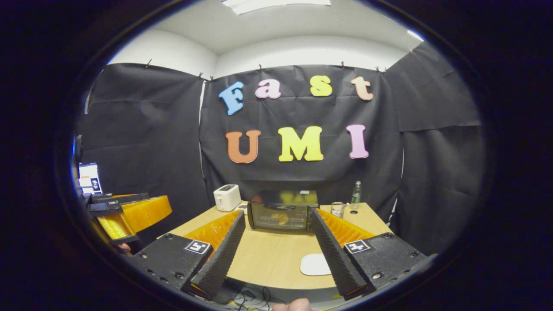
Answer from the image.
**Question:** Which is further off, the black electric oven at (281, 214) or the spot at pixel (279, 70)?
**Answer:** the spot at pixel (279, 70)

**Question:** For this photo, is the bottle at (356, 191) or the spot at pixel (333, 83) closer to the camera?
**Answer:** the bottle at (356, 191)

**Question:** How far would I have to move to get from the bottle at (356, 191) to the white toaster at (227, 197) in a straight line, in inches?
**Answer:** 33.5 inches

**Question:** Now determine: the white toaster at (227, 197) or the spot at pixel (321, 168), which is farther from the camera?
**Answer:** the spot at pixel (321, 168)

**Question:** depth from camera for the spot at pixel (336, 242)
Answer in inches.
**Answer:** 3.0 inches

